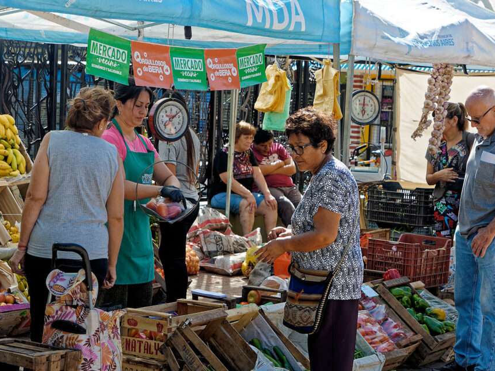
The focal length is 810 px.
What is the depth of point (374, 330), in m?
5.363
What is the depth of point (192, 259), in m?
7.707
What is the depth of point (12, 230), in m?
6.473
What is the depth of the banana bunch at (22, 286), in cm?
614.1
